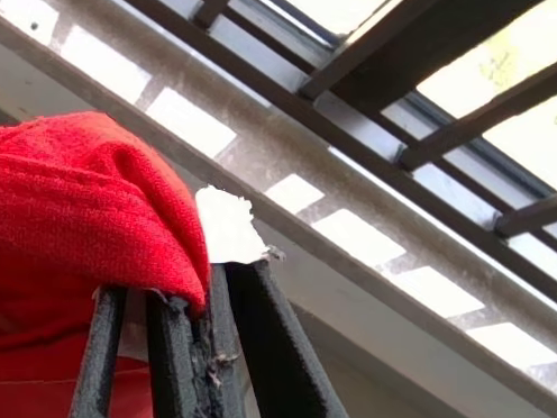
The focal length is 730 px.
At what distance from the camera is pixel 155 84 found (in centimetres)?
76.6

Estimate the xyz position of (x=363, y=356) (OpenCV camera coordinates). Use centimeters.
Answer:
(11.1, 20.5, 104.9)

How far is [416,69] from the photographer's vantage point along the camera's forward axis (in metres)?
0.737

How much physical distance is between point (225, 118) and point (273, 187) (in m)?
0.090

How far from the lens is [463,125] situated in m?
0.733

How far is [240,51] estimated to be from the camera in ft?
2.474

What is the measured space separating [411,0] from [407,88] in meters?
0.147

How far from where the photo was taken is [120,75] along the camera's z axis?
0.750 metres

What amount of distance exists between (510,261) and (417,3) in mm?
346

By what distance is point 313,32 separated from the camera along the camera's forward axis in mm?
823

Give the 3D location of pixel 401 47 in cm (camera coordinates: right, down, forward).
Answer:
(10.8, -14.9, 71.7)

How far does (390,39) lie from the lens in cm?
67.8

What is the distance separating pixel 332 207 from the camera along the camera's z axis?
2.711 feet

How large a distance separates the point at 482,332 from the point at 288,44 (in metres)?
0.384

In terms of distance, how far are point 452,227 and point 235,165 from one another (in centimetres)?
24.7

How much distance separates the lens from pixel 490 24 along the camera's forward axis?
662 millimetres

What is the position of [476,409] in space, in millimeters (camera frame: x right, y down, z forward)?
(259, 271, 1048)

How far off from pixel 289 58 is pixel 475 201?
25.2cm
